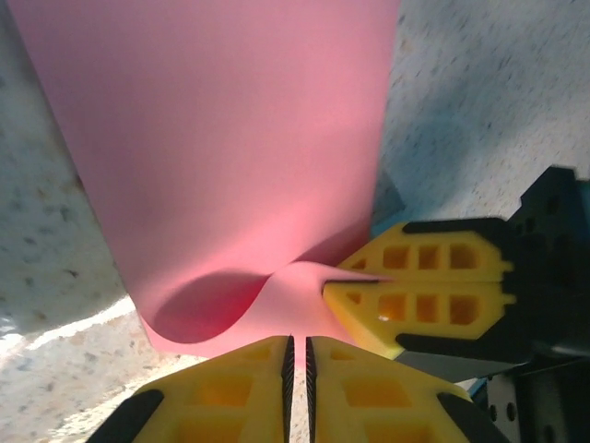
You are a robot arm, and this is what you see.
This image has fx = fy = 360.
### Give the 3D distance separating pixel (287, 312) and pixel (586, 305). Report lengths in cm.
9.8 centimeters or so.

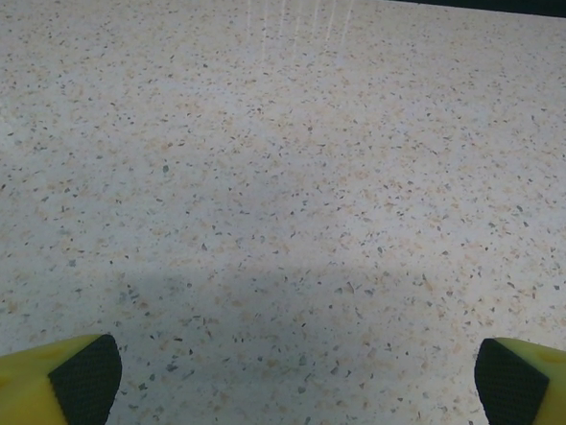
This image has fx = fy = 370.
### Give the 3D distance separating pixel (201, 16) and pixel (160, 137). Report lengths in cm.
15.5 centimeters or so.

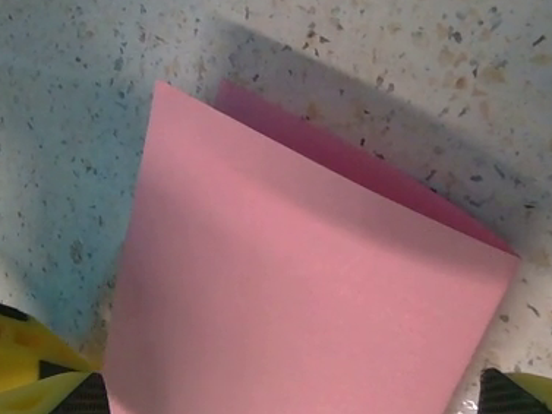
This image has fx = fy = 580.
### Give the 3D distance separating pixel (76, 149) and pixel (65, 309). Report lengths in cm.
6.2 centimeters or so.

